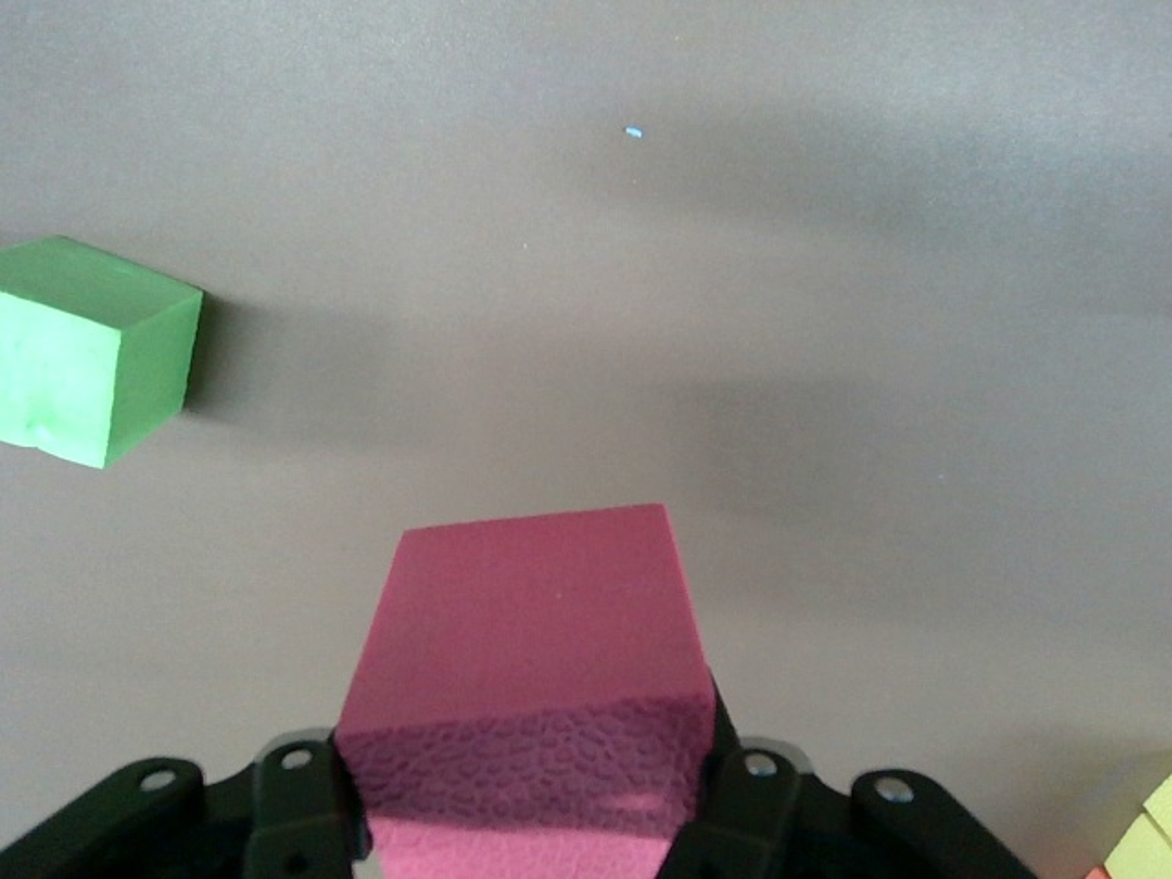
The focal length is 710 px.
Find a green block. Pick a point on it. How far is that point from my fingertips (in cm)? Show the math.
Where the fingertips would meet: at (547, 715), depth ≈ 16.4 cm
Green block: at (92, 358), depth ≈ 24.8 cm
Forward = object depth - fingertip depth = 24.8 - 16.4 = 8.4 cm
Right of the fingertips ≈ -16.6 cm
Down from the fingertips ≈ -9.4 cm
Straight-line distance = sqrt(forward^2 + right^2 + down^2) = sqrt(8.4^2 + (-16.6)^2 + (-9.4)^2) = 20.8 cm
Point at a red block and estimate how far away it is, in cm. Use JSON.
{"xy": [531, 625], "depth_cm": 12.8}
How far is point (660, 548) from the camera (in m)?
0.145
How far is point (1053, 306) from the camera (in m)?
0.304
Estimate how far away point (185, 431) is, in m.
0.326
